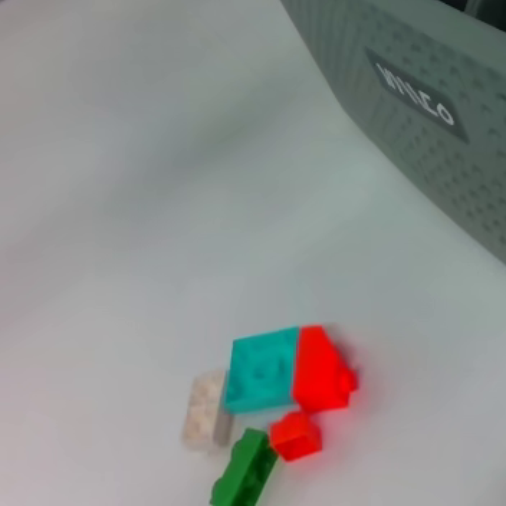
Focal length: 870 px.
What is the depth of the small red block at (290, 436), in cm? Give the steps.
Actual size ≈ 1.8 cm
Endpoints: (270, 443), (316, 428)
Apparent size = √((316 − 270)² + (443 − 428)²) = 48 px
Depth = focal length × actual size / apparent size = 870 × 1.8 / 48 = 32.6 cm
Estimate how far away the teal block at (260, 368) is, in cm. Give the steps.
Actual size ≈ 3.2 cm
Endpoints: (257, 409), (264, 333)
Apparent size = √((264 − 257)² + (409 − 333)²) = 76 px
Depth = focal length × actual size / apparent size = 870 × 3.2 / 76 = 36.6 cm
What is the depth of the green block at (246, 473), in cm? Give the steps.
Actual size ≈ 1.6 cm
Endpoints: (228, 464), (264, 482)
Apparent size = √((264 − 228)² + (482 − 464)²) = 40 px
Depth = focal length × actual size / apparent size = 870 × 1.6 / 40 = 34.8 cm
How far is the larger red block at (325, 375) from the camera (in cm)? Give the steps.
Actual size ≈ 2.7 cm
Endpoints: (322, 410), (330, 340)
Apparent size = √((330 − 322)² + (410 − 340)²) = 70 px
Depth = focal length × actual size / apparent size = 870 × 2.7 / 70 = 33.6 cm
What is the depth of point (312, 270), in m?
0.40
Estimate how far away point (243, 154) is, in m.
0.47
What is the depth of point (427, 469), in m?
0.32
